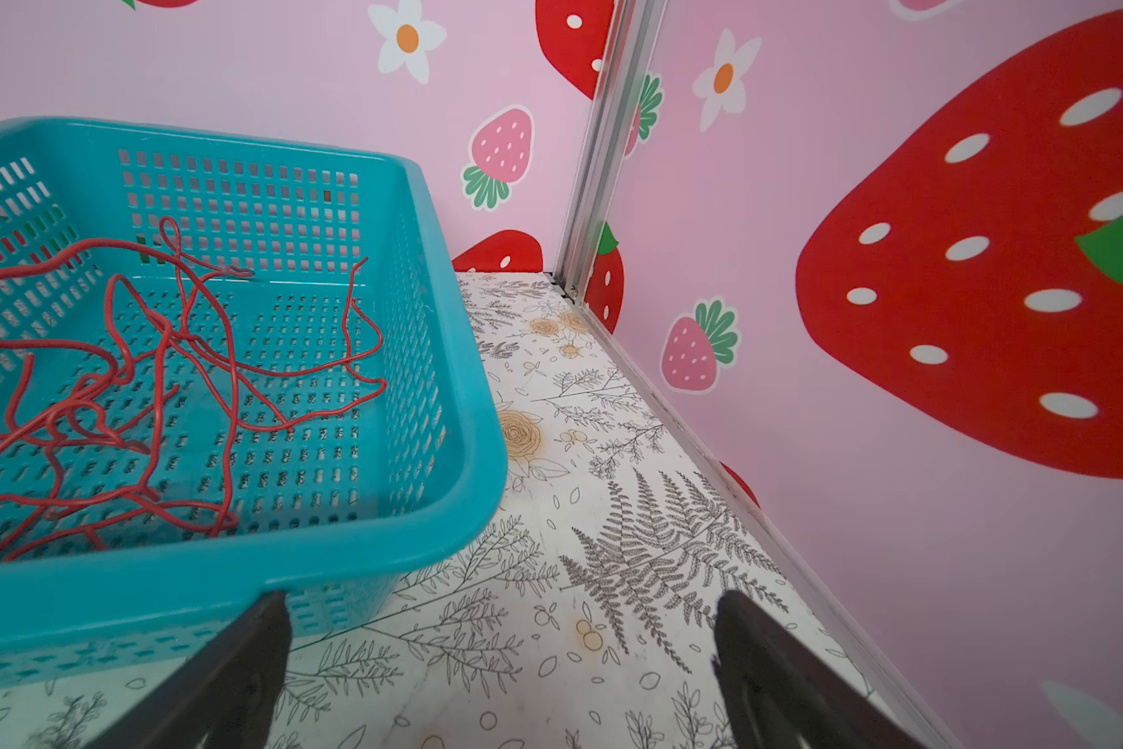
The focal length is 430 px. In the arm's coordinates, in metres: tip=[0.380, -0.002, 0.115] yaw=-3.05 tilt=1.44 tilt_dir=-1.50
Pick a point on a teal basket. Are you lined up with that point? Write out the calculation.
Teal basket: at (364, 495)
Spot straight below the gripper: below the picture
Gap right in the picture: about -0.057 m
Gap up in the picture: about 0.105 m
Picture right, in the arm's axes = (cos(yaw), sin(yaw)) = (cos(-3.05), sin(-3.05)) = (-0.996, -0.091)
Picture up, in the arm's axes = (-sin(yaw), cos(yaw)) = (0.091, -0.996)
Move = gap right * picture right + gap up * picture up = -0.057 * (-0.996, -0.091) + 0.105 * (0.091, -0.996) = (0.066, -0.099) m
Goal = tip + move = (0.380, -0.002) + (0.066, -0.099) = (0.446, -0.101) m
Distance to move = sqrt(0.066^2 + (-0.099)^2) = 0.119 m
Lined up (within 0.02 m)? 0.119 >= 0.02, so no
